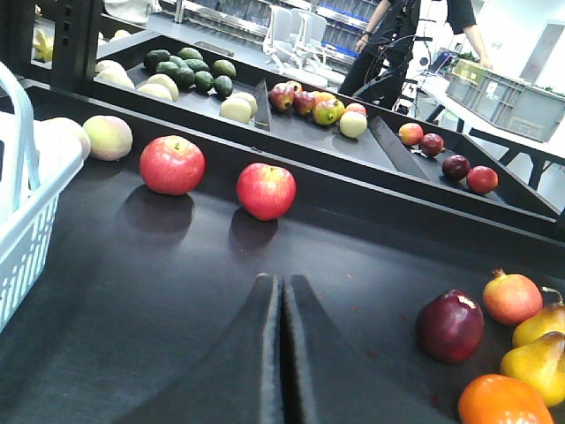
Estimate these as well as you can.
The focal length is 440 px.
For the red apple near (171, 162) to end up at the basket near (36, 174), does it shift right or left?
left

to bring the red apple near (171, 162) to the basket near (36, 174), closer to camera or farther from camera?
closer

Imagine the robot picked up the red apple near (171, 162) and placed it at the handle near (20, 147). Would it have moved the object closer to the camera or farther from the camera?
closer

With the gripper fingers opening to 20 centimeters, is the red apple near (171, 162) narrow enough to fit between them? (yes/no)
yes

